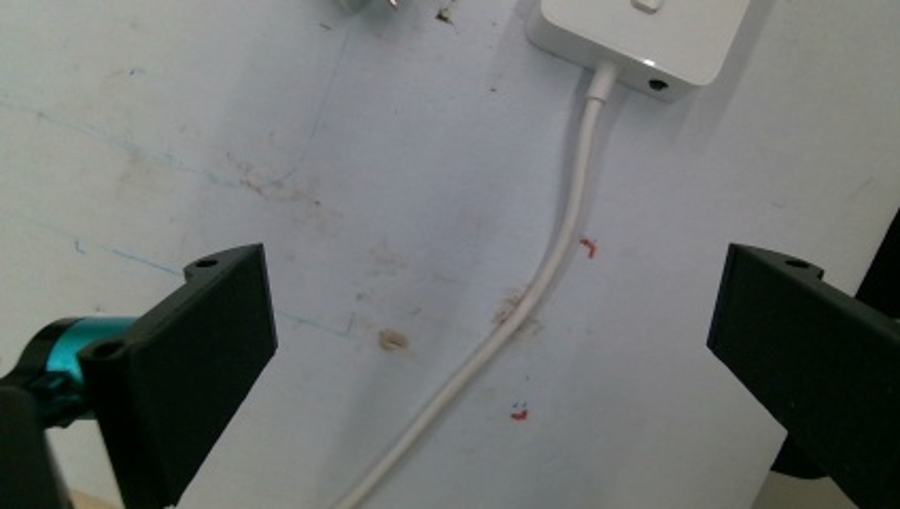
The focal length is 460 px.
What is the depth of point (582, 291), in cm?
24.1
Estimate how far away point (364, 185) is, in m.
0.232
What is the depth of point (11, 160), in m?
0.226
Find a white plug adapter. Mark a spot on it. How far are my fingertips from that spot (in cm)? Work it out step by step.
Where the fingertips would meet: pixel (489, 284), depth ≈ 11.4 cm
White plug adapter: pixel (667, 37), depth ≈ 20.0 cm
Ahead = object depth - fingertip depth = 20.0 - 11.4 = 8.6 cm
Right of the fingertips ≈ 8.5 cm
Down from the fingertips ≈ -10.3 cm
Distance = √(ahead² + right² + down²) = √(8.6² + 8.5² + (-10.3)²) = 15.9 cm
